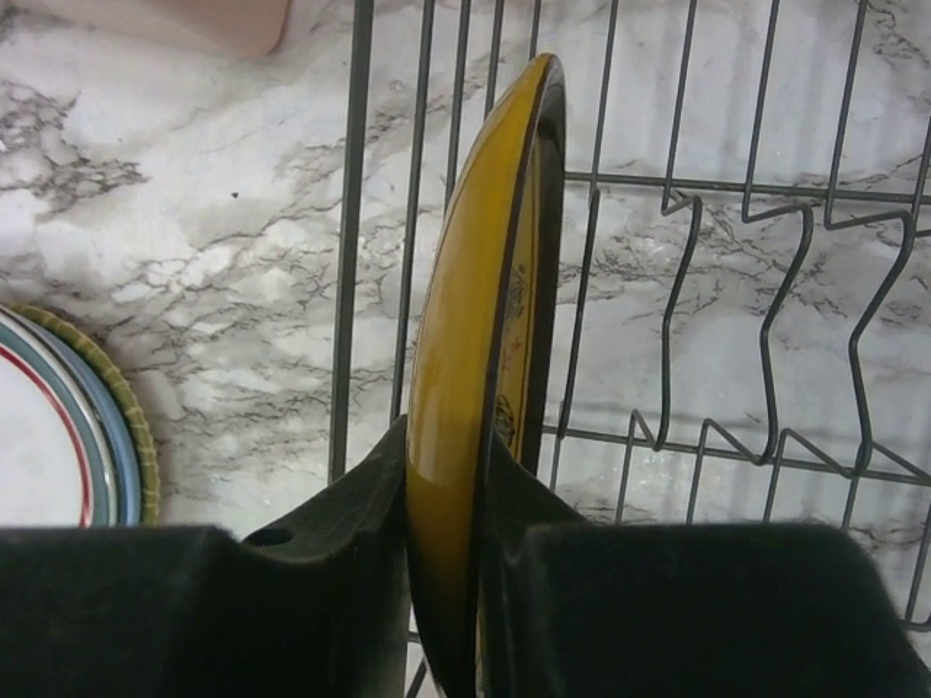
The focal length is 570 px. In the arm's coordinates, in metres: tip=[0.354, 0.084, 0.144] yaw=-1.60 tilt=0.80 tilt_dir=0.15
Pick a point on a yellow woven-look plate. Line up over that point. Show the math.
Yellow woven-look plate: at (85, 348)
Going straight down, the gripper lands at: (506, 369)
Gap right in the image ≈ -0.211 m
Gap up in the image ≈ 0.013 m
Image right, in the arm's axes = (cos(yaw), sin(yaw)) = (cos(-1.60), sin(-1.60)) = (-0.029, -1.000)
Image up, in the arm's axes = (-sin(yaw), cos(yaw)) = (1.000, -0.029)
Move = gap right · image right + gap up · image up = -0.211 · (-0.029, -1.000) + 0.013 · (1.000, -0.029) = (0.019, 0.211) m
Goal = tip + move = (0.354, 0.084) + (0.019, 0.211) = (0.373, 0.295) m
Distance to move = √(0.019² + 0.211²) = 0.212 m
Lined up already (within 0.02 m)? 0.212 ≥ 0.02, so no
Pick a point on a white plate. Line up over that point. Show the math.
White plate: at (44, 471)
Going straight down, the gripper lands at: (506, 369)
Gap right in the image ≈ -0.239 m
Gap up in the image ≈ -0.052 m
Image right, in the arm's axes = (cos(yaw), sin(yaw)) = (cos(-1.60), sin(-1.60)) = (-0.029, -1.000)
Image up, in the arm's axes = (-sin(yaw), cos(yaw)) = (1.000, -0.029)
Move = gap right · image right + gap up · image up = -0.239 · (-0.029, -1.000) + (-0.052) · (1.000, -0.029) = (-0.045, 0.241) m
Goal = tip + move = (0.354, 0.084) + (-0.045, 0.241) = (0.309, 0.325) m
Distance to move = √((-0.045)² + 0.241²) = 0.245 m
Lined up already (within 0.02 m)? 0.245 ≥ 0.02, so no
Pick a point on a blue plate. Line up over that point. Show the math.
Blue plate: at (114, 425)
Going straight down, the gripper lands at: (506, 369)
Gap right in the image ≈ -0.186 m
Gap up in the image ≈ -0.024 m
Image right, in the arm's axes = (cos(yaw), sin(yaw)) = (cos(-1.60), sin(-1.60)) = (-0.029, -1.000)
Image up, in the arm's axes = (-sin(yaw), cos(yaw)) = (1.000, -0.029)
Move = gap right · image right + gap up · image up = -0.186 · (-0.029, -1.000) + (-0.024) · (1.000, -0.029) = (-0.019, 0.187) m
Goal = tip + move = (0.354, 0.084) + (-0.019, 0.187) = (0.335, 0.271) m
Distance to move = √((-0.019)² + 0.187²) = 0.188 m
Lined up already (within 0.02 m)? 0.188 ≥ 0.02, so no
